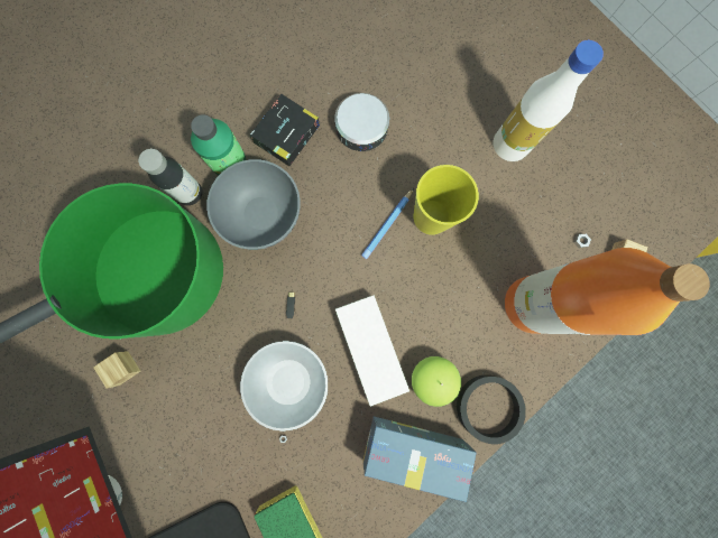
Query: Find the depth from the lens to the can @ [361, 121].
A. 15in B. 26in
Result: B.
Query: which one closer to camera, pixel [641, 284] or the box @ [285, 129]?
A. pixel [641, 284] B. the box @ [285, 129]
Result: A.
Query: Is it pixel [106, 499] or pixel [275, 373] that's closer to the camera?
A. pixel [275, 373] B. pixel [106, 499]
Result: B.
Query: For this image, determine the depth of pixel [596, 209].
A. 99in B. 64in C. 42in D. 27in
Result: D.
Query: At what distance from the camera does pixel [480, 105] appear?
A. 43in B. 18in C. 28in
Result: C.
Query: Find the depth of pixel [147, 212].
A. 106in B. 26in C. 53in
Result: B.
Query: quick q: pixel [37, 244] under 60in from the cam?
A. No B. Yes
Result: B.
